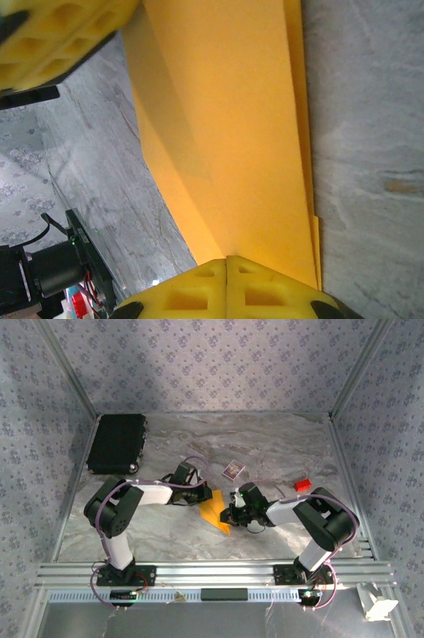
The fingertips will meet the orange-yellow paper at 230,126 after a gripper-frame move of 0 cm to the right, 5 cm up and 1 cm forward.
